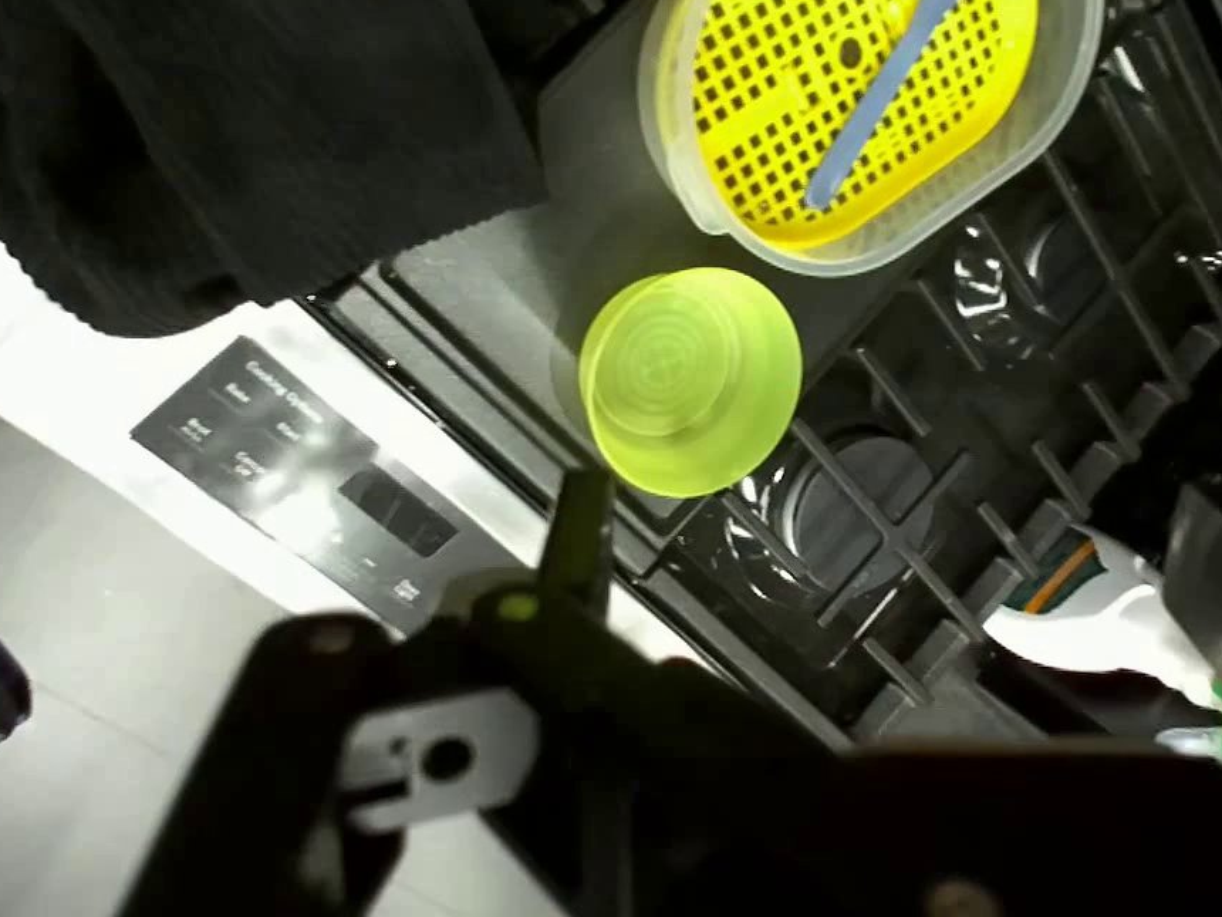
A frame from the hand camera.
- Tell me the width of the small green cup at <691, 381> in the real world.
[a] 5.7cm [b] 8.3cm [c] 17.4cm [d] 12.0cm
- [d]
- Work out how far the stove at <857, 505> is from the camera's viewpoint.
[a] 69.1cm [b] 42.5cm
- [a]
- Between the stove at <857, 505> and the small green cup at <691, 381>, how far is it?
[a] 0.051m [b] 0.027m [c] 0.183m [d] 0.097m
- [c]
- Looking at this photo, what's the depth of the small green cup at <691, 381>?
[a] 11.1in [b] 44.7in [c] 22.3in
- [c]
